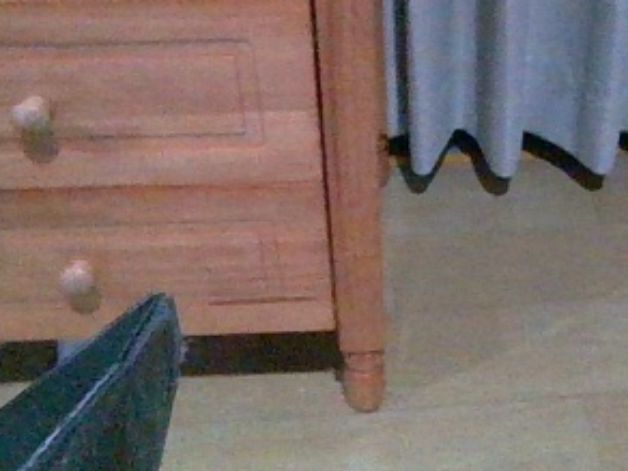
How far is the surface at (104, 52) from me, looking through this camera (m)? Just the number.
0.587
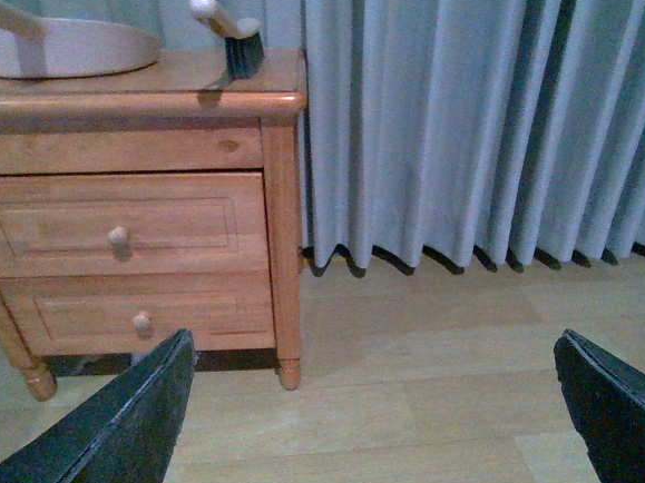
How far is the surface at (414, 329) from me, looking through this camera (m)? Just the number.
0.931
